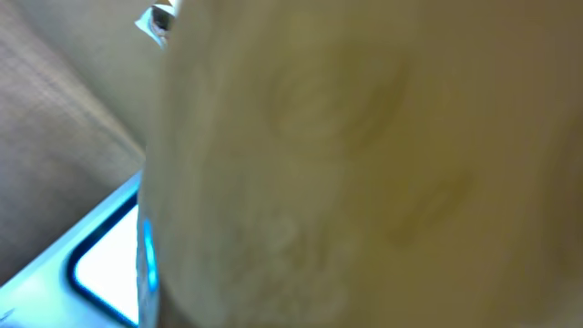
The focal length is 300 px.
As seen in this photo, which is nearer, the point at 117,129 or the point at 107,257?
the point at 107,257

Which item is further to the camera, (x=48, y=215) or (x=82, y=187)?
(x=82, y=187)

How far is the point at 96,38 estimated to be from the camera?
0.24 meters

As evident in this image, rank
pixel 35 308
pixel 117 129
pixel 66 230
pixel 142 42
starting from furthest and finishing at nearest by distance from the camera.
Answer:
1. pixel 117 129
2. pixel 142 42
3. pixel 66 230
4. pixel 35 308

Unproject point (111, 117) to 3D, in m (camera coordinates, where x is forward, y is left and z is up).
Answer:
(0.259, 0.157, 0.040)

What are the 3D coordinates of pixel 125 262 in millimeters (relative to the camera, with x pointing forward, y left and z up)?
(151, 84, -52)

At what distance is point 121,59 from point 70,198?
117mm

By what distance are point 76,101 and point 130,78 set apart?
4.6 centimetres

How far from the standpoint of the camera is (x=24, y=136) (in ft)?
0.66

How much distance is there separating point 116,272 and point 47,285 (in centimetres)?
2.7

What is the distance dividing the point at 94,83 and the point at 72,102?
0.096 feet

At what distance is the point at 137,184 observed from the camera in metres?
0.16

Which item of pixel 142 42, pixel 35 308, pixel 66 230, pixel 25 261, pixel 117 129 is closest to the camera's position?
pixel 35 308

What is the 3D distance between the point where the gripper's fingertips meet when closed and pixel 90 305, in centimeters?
10.9

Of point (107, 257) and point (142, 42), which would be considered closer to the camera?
point (107, 257)

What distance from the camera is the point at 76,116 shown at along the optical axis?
0.23m

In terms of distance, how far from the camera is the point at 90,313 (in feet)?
0.46

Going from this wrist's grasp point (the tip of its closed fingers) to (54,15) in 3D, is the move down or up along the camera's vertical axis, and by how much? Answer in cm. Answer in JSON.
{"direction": "up", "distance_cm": 15.5}

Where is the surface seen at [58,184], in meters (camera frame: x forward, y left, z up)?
(0.206, 0.162, -0.016)

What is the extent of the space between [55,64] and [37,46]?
17 millimetres

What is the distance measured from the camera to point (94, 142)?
0.24 meters

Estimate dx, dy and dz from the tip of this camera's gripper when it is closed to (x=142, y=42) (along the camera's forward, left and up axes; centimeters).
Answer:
(13.6, 11.5, 12.9)

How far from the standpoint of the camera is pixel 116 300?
0.14 m

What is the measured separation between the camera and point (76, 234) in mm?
141

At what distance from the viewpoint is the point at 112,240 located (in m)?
0.15

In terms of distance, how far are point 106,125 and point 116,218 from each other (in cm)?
13.4
